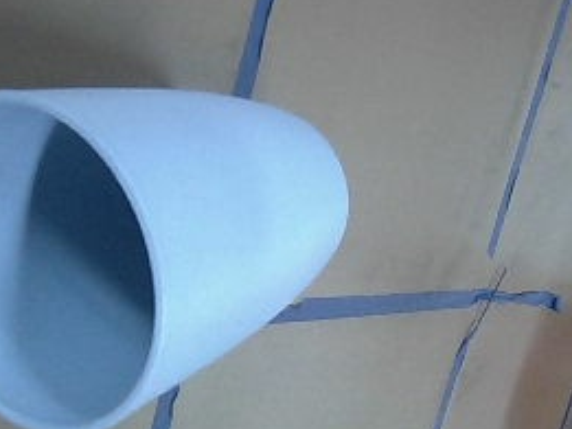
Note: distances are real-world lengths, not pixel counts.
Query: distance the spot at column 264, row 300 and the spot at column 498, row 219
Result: 0.300 metres
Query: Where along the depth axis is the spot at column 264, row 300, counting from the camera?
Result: 0.266 metres
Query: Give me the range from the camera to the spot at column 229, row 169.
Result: 0.245 metres
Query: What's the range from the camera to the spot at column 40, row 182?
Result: 0.272 metres
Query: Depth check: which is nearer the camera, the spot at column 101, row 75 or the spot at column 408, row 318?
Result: the spot at column 101, row 75
